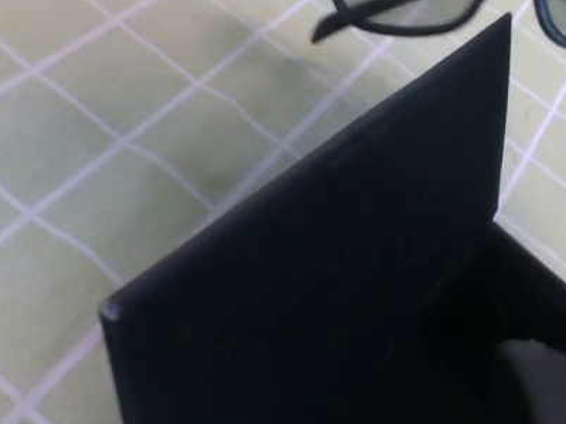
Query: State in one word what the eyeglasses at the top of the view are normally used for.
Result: Seeing
Query: i need the depth for the black lid seen at (x=320, y=327)
Give it in inches.
Result: 8.0
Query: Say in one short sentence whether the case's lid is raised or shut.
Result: The case's lid is raised.
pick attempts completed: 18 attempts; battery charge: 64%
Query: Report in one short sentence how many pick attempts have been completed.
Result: 18 pick attempts have been completed.
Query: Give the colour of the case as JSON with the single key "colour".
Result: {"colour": "black"}
Query: What distance is the spot at (x=466, y=205) from the camera at, in inches?
Result: 10.2
